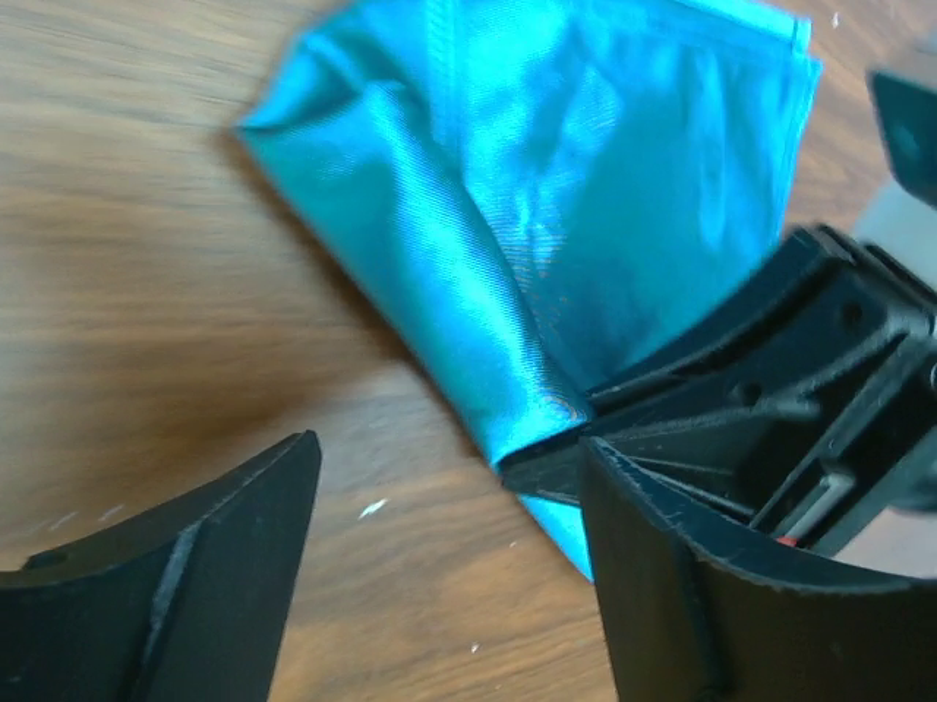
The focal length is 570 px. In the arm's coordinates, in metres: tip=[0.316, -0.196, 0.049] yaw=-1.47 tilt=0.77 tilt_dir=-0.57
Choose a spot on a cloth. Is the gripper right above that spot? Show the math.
Cloth: at (545, 182)
Going straight down, the gripper lands at: (388, 406)
Gap right in the picture: about 0.057 m
Gap up in the picture: about 0.070 m
Picture right, in the arm's axes = (cos(yaw), sin(yaw)) = (cos(-1.47), sin(-1.47)) = (0.101, -0.995)
Picture up, in the arm's axes = (-sin(yaw), cos(yaw)) = (0.995, 0.101)
Move = gap right * picture right + gap up * picture up = 0.057 * (0.101, -0.995) + 0.070 * (0.995, 0.101) = (0.075, -0.050) m
New position = tip + move = (0.316, -0.196) + (0.075, -0.050) = (0.391, -0.246) m
Distance to move = sqrt(0.075^2 + (-0.050)^2) = 0.090 m
Lined up (within 0.02 m)? 0.090 >= 0.02, so no
